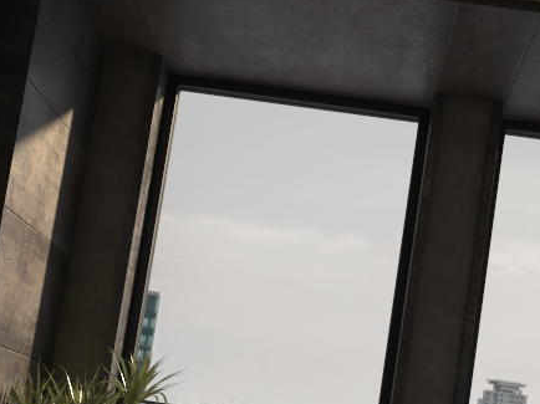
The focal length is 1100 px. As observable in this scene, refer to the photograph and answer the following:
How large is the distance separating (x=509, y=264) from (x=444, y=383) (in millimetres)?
856

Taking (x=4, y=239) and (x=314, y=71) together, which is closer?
(x=4, y=239)

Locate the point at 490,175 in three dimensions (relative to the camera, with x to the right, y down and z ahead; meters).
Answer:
(1.21, -0.14, 6.06)

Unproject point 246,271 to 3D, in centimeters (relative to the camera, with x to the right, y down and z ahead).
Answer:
(-13, 40, 632)

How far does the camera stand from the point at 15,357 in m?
5.35

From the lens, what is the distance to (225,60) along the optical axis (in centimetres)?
626

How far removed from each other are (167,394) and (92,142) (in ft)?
4.82

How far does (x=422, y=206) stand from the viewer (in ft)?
19.8

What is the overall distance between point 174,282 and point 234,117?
3.38 ft

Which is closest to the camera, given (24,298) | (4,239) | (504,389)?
(4,239)

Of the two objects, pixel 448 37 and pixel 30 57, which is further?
pixel 448 37

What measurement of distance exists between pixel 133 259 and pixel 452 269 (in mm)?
1767

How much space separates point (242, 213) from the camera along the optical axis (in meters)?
6.40

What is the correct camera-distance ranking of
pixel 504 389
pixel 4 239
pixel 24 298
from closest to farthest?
pixel 4 239 → pixel 24 298 → pixel 504 389

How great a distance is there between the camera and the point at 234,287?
248 inches

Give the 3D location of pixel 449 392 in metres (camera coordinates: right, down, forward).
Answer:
(0.97, 1.02, 5.81)

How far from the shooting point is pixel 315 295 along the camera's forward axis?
626 centimetres

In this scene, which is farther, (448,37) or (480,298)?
(480,298)

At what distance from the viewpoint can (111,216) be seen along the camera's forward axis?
20.2ft

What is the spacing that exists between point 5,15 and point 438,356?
276 centimetres

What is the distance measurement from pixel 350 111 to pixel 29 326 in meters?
2.26

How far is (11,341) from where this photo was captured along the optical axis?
207 inches

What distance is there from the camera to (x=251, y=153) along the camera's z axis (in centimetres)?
649
